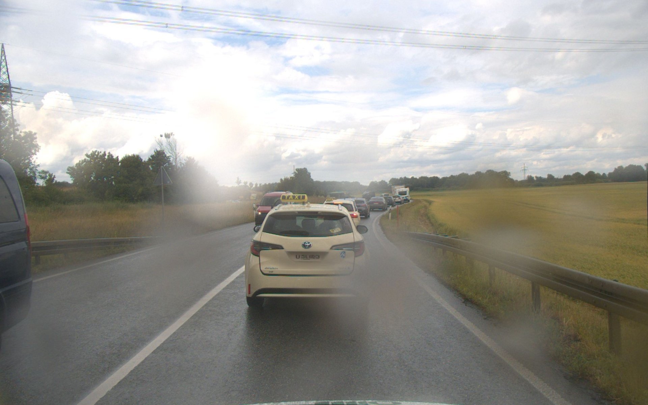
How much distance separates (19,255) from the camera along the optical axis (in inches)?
196

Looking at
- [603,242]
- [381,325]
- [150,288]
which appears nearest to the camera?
[381,325]

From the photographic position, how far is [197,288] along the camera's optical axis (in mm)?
9421

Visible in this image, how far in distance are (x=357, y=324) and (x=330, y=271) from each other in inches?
31.2

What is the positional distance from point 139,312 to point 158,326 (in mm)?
681

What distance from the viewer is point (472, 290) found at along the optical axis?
8866 millimetres

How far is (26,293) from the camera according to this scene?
5.19 m

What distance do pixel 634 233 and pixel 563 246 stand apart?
7.13m

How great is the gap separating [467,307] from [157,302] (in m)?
4.58

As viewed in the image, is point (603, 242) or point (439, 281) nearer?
point (439, 281)

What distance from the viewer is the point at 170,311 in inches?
296

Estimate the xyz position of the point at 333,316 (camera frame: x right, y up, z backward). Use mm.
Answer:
(54, -1399, -6846)

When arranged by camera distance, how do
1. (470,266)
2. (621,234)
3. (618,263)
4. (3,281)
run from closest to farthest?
1. (3,281)
2. (470,266)
3. (618,263)
4. (621,234)

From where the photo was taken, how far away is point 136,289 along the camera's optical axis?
9.33m

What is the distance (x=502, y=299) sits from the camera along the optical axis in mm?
7938

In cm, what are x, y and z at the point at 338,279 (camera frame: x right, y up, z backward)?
(11, -95, -677)

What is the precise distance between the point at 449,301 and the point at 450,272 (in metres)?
2.32

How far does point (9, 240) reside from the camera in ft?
15.5

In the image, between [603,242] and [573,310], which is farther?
[603,242]

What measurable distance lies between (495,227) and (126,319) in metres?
30.9

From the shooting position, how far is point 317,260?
6819 mm

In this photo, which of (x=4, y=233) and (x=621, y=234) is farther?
(x=621, y=234)

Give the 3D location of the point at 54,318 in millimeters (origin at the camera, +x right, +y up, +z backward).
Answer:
(-2768, -1139, -5479)
